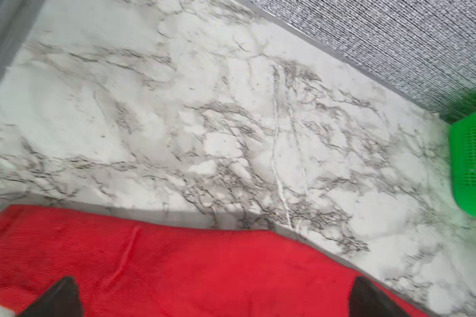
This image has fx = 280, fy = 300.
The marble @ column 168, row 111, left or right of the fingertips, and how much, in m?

0.052 m left.

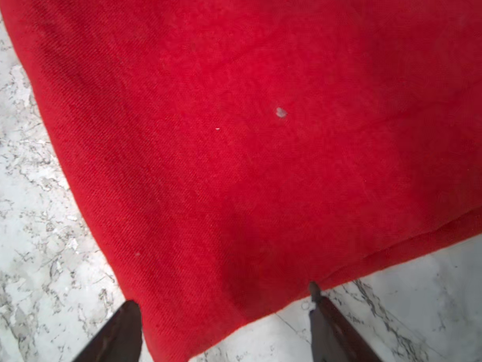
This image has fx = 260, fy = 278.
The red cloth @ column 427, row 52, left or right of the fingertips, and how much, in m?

0.114 m right.

